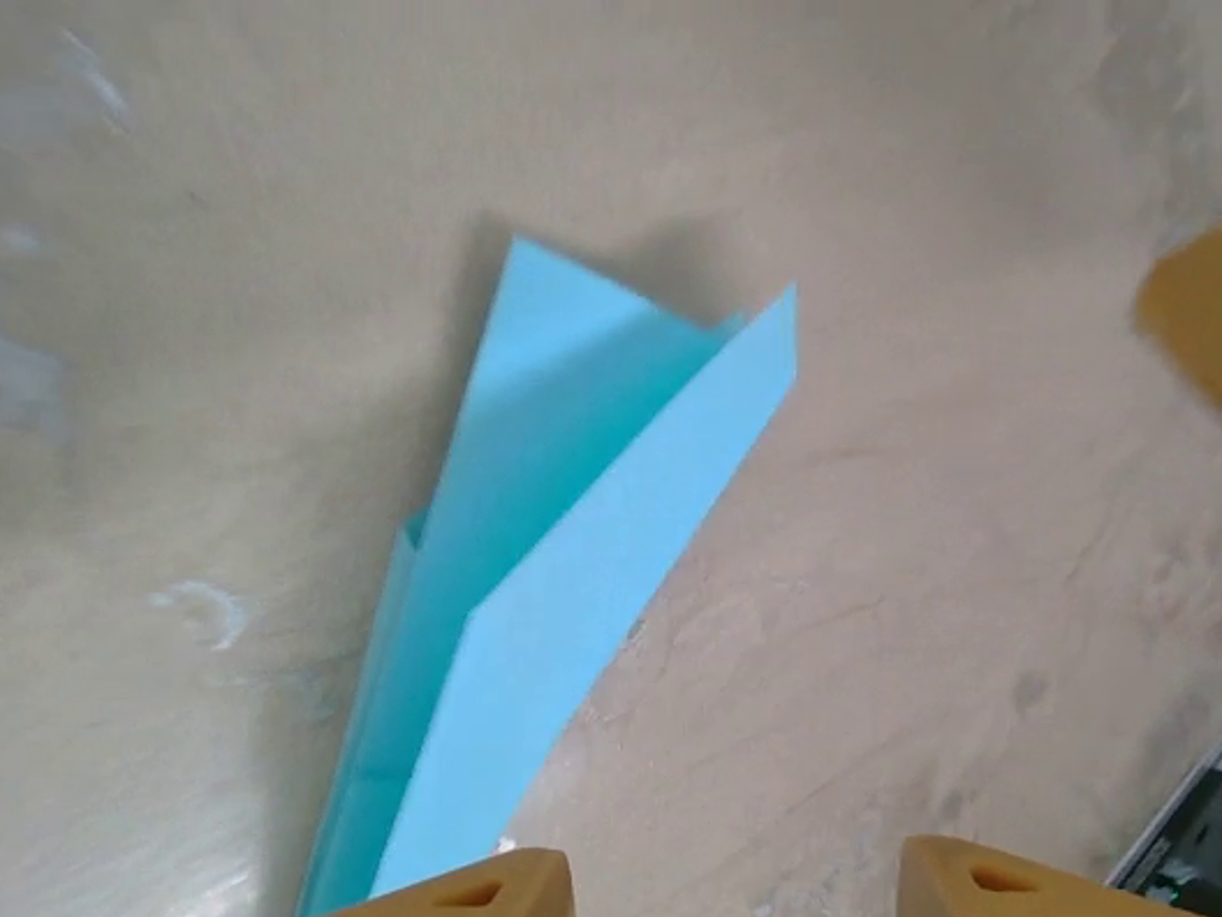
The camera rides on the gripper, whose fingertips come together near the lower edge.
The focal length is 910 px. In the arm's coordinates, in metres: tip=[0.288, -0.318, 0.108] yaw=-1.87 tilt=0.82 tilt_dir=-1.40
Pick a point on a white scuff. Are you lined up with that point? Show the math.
White scuff: at (211, 612)
Going straight down, the gripper lands at: (368, 696)
Error right in the picture: about -0.023 m
Error up in the picture: about 0.018 m
Picture right, in the arm's axes = (cos(yaw), sin(yaw)) = (cos(-1.87), sin(-1.87)) = (-0.295, -0.956)
Picture up, in the arm's axes = (-sin(yaw), cos(yaw)) = (0.956, -0.295)
Move = error right * picture right + error up * picture up = -0.023 * (-0.295, -0.956) + 0.018 * (0.956, -0.295) = (0.024, 0.017) m
Goal = tip + move = (0.288, -0.318) + (0.024, 0.017) = (0.312, -0.301) m
Length of the move = sqrt(0.024^2 + 0.017^2) = 0.029 m
Lined up (within 0.02 m)? 0.029 >= 0.02, so no
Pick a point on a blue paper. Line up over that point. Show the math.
Blue paper: at (607, 417)
Going straight down, the gripper lands at: (368, 696)
Error right in the picture: about 0.050 m
Error up in the picture: about 0.050 m
Picture right, in the arm's axes = (cos(yaw), sin(yaw)) = (cos(-1.87), sin(-1.87)) = (-0.295, -0.956)
Picture up, in the arm's axes = (-sin(yaw), cos(yaw)) = (0.956, -0.295)
Move = error right * picture right + error up * picture up = 0.050 * (-0.295, -0.956) + 0.050 * (0.956, -0.295) = (0.033, -0.063) m
Goal = tip + move = (0.288, -0.318) + (0.033, -0.063) = (0.321, -0.381) m
Length of the move = sqrt(0.033^2 + (-0.063)^2) = 0.071 m
Lined up already (within 0.02 m)? 0.071 >= 0.02, so no
